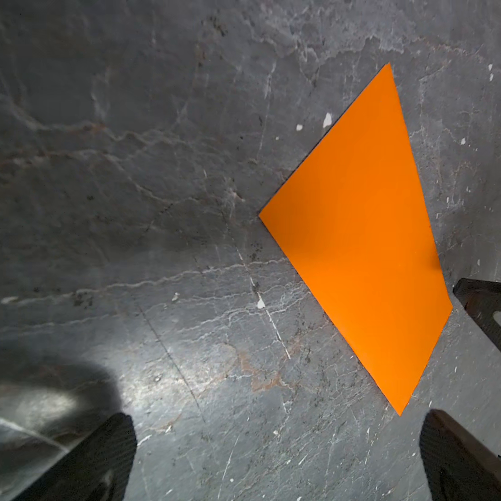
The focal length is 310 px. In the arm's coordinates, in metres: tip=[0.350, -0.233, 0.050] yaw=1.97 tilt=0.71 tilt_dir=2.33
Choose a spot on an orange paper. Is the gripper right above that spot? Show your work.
Orange paper: at (344, 217)
Where the gripper would land: (217, 377)
Offset right in the image ~ 0.070 m
Offset up in the image ~ 0.055 m
Image right, in the arm's axes = (cos(yaw), sin(yaw)) = (cos(1.97), sin(1.97)) = (-0.389, 0.921)
Image up, in the arm's axes = (-sin(yaw), cos(yaw)) = (-0.921, -0.389)
Move = offset right * image right + offset up * image up = 0.070 * (-0.389, 0.921) + 0.055 * (-0.921, -0.389) = (-0.078, 0.043) m
Goal = tip + move = (0.350, -0.233) + (-0.078, 0.043) = (0.272, -0.190) m
Length of the move = sqrt((-0.078)**2 + 0.043**2) = 0.089 m
Lined up (within 0.02 m)? 0.089 >= 0.02, so no
